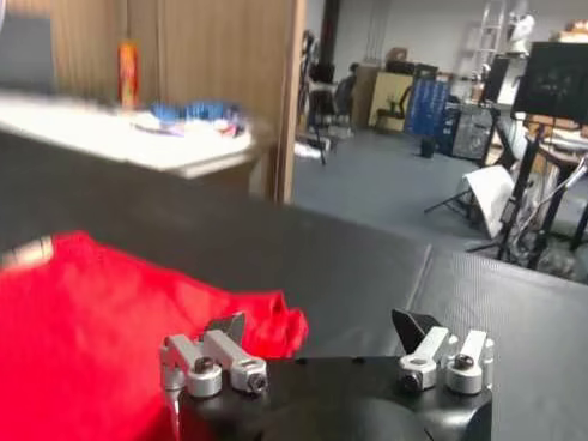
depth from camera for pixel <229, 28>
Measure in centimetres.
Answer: Its depth is about 139.3 cm.
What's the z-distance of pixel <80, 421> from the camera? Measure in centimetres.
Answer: I'd estimate 21.3 cm.
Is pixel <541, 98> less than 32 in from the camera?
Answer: Nope
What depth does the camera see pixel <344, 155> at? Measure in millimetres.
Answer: That's 4860 mm.
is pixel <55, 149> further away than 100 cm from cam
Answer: Nope
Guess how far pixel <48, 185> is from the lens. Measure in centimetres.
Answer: Maybe 55.2 cm.
